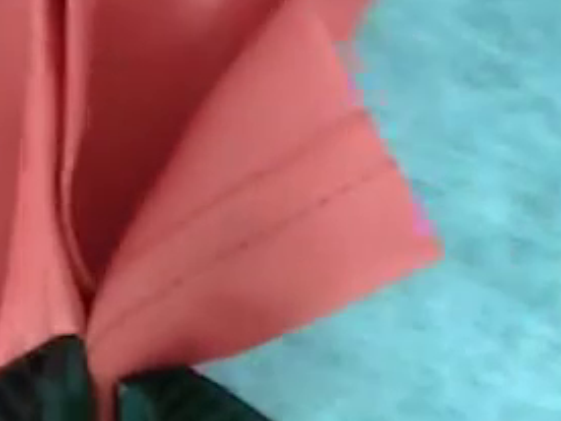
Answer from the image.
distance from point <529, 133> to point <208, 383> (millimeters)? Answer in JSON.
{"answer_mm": 73}

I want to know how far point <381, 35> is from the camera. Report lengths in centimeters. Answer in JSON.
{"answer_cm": 15.5}

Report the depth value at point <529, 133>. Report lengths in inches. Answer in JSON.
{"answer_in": 6.4}

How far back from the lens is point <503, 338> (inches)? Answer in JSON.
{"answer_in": 6.7}

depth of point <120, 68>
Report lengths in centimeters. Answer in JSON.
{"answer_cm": 14.5}

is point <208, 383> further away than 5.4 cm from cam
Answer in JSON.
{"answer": true}

